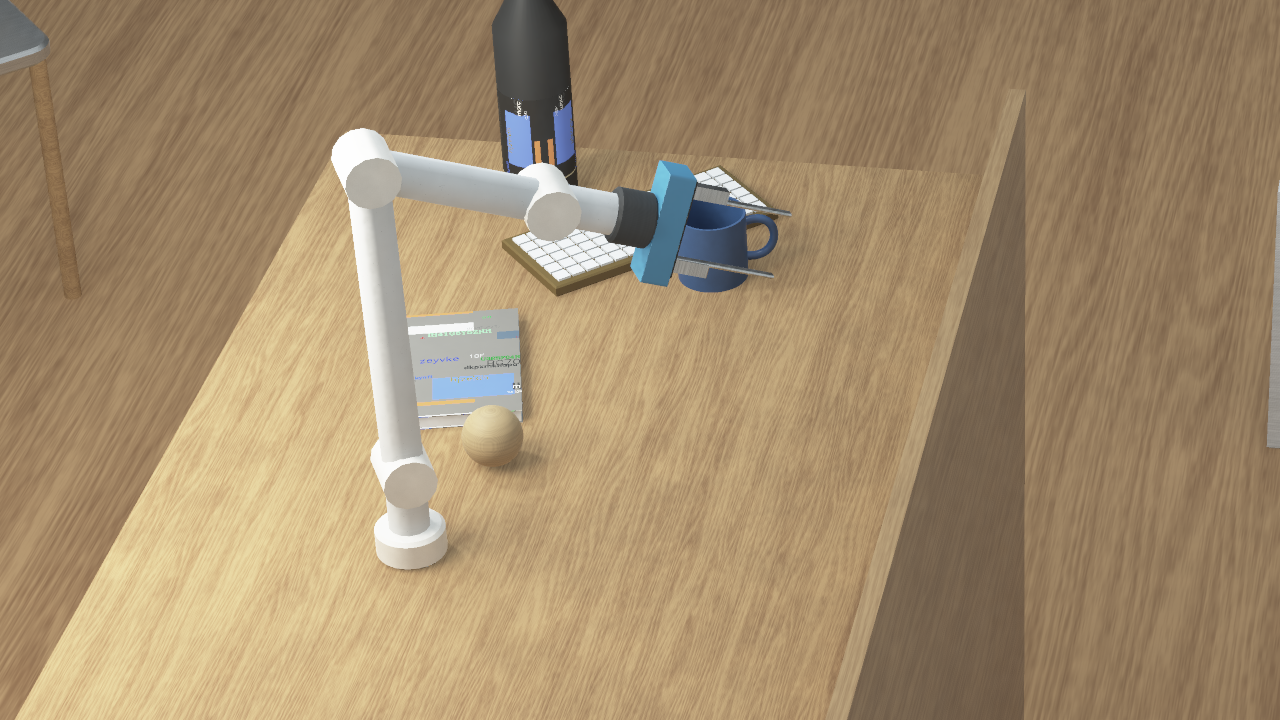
> Find the distance between the mug near column 721, row 243 and the camera. Use cm. Number only.
448
> How far away from the viewer does the book near column 465, row 364 sit? Use cm. Number only.
438
> Check whether the distance from the camera to the spot at column 624, row 474 exceeds 200 centimetres. Reply YES or NO.
YES
> what is distance of the ball near column 492, row 435 to the camera
Use cm. Number only.
420
> I want to know how far the spot at column 175, row 370 is from the camera. Use cm. Number only.
612
> Give the depth of the spot at column 481, row 437 relative to the camera. Use cm. Number only.
420
> Check whether the spot at column 170, row 68 lies at a greater depth than the spot at column 608, row 511. Reply YES or NO.
YES
> Camera-to-spot at column 466, row 355 range? Use cm. Number only.
440
